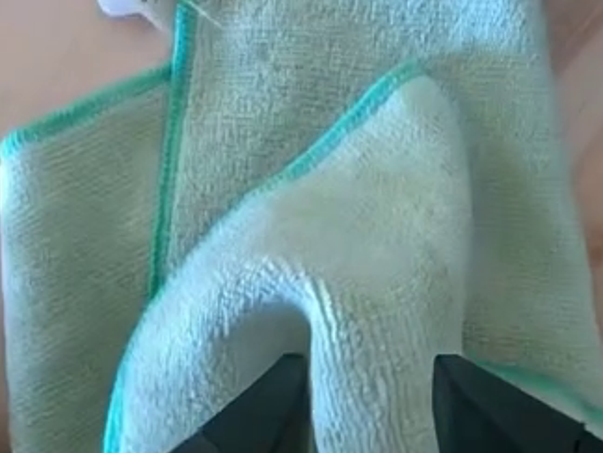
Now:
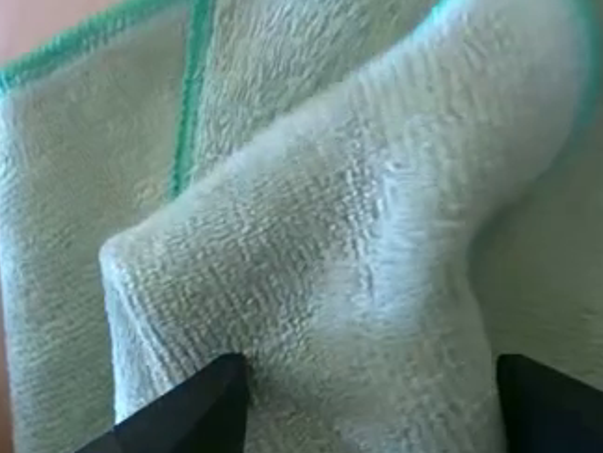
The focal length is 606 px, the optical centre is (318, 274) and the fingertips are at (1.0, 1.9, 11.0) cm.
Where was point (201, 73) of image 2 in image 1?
[180, 135]
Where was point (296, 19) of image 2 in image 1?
[250, 102]
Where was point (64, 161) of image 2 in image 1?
[68, 197]
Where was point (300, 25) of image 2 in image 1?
[253, 105]
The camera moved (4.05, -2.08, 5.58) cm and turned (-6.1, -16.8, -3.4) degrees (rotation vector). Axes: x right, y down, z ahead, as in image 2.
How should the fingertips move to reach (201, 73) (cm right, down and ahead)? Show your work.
Match in image 1: (180, 135)
Lens distortion: small
Corrected for the turn = (180, 135) rotated by (6.1, 16.8, 3.4) degrees = (369, 66)
Disparity in x = 369 - 201 = 168 px
Pixels from centre = 369 - 318 = 51 px
Depth = (focal length · move right - pixels from centre · move ahead) / disparity = (606 · 4.05 - 51 · 5.58) / 168 = (2454.3 - 284.58) / 168 = 2169.72 / 168 = 12.9 cm
Right of the camera = (x - centre x) · depth / focal length = (201 - 318) · 12.9 / 606 = -2.5 cm
Down from the camera = (y - centre y) · depth / focal length = (73 - 274) · 12.9 / 606 = -4.3 cm
From the fingertips = (right, down, depth) - fingertips = (-2.5, -4.3, 12.9) - (1.0, 1.9, 11.0) = (-3.5, -6.2, 1.9) cm
Between the fingers? no
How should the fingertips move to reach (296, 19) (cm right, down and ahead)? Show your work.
Match in image 1: (250, 102)
Lens distortion: small
Corrected for the turn = (250, 102) rotated by (6.1, 16.8, 3.4) degrees = (443, 28)
Disparity in x = 443 - 296 = 147 px
Pixels from centre = 443 - 318 = 125 px
Depth = (focal length · move right - pixels from centre · move ahead) / disparity = (606 · 4.05 - 125 · 5.58) / 147 = (2454.3 - 697.5) / 147 = 1756.8 / 147 = 12.0 cm
Right of the camera = (x - centre x) · depth / focal length = (296 - 318) · 12.0 / 606 = -0.4 cm
Down from the camera = (y - centre y) · depth / focal length = (19 - 274) · 12.0 / 606 = -5.0 cm
From the fingertips = (right, down, depth) - fingertips = (-0.4, -5.0, 12.0) - (1.0, 1.9, 11.0) = (-1.4, -6.9, 1.0) cm
Between the fingers? no
